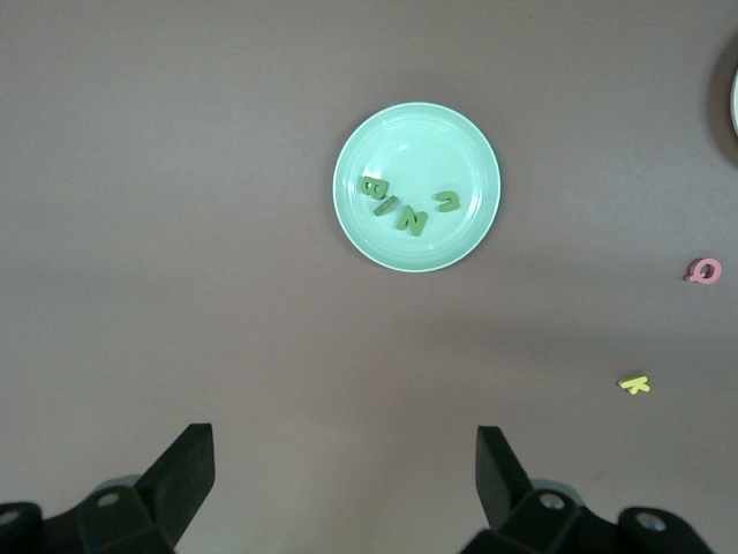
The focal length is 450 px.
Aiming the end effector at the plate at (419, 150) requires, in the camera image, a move up.
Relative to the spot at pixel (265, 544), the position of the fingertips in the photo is higher.
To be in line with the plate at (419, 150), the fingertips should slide 7 centimetres to the right.
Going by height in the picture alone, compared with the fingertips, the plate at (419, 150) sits higher.
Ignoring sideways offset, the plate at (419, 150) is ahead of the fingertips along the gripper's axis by 40 centimetres.
